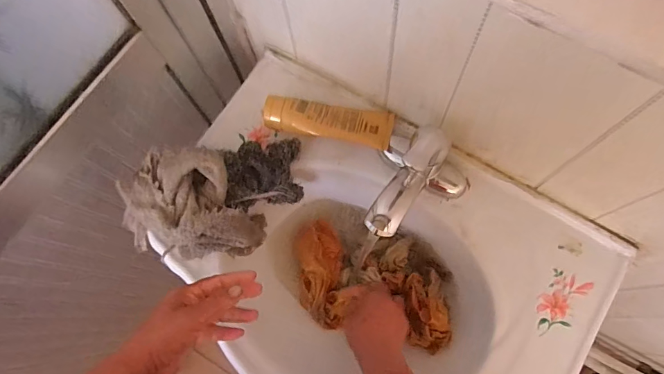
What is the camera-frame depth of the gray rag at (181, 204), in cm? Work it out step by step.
Opposite edges: (122, 219), (266, 220)
Real span across the line of sight ≈ 19.3 cm
Apparent span = sqrt((266 - 122)^2 + (220 - 219)^2) = 144 px
Focal length ≈ 420 px
Depth = focal length * real span / apparent span = 420 * 19.3 / 144 = 56.3 cm
